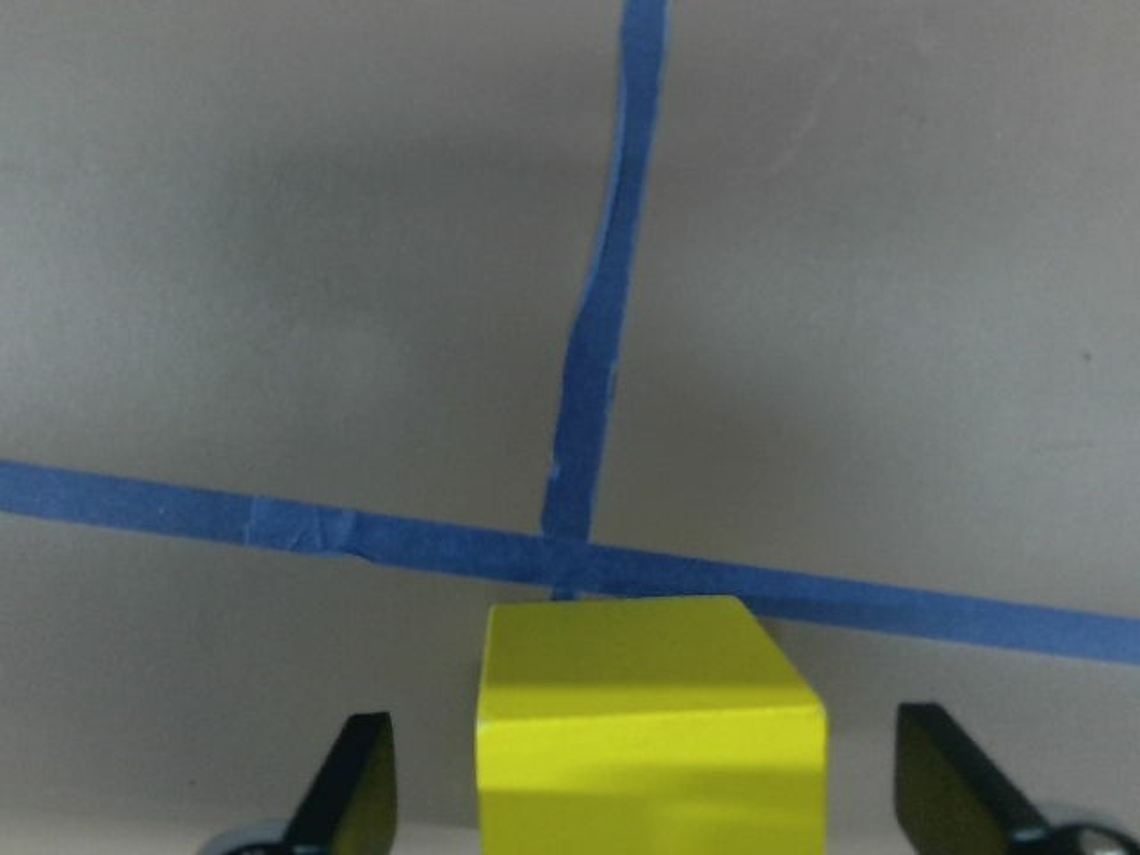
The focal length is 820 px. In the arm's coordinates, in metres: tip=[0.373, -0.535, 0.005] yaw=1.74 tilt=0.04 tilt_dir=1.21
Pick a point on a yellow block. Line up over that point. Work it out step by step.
Yellow block: pixel (651, 725)
Where the gripper would land: (635, 713)
Gap right in the picture ≈ -0.003 m
Gap up in the picture ≈ 0.023 m
Picture right, in the arm's axes = (cos(yaw), sin(yaw)) = (cos(1.74), sin(1.74)) = (-0.168, 0.986)
Picture up, in the arm's axes = (-sin(yaw), cos(yaw)) = (-0.986, -0.168)
Move = gap right * picture right + gap up * picture up = -0.003 * (-0.168, 0.986) + 0.023 * (-0.986, -0.168) = (-0.022, -0.007) m
Goal = tip + move = (0.373, -0.535) + (-0.022, -0.007) = (0.351, -0.542) m
Distance to move = sqrt((-0.022)^2 + (-0.007)^2) = 0.023 m
Lined up already (within 0.02 m)? 0.023 >= 0.02, so no
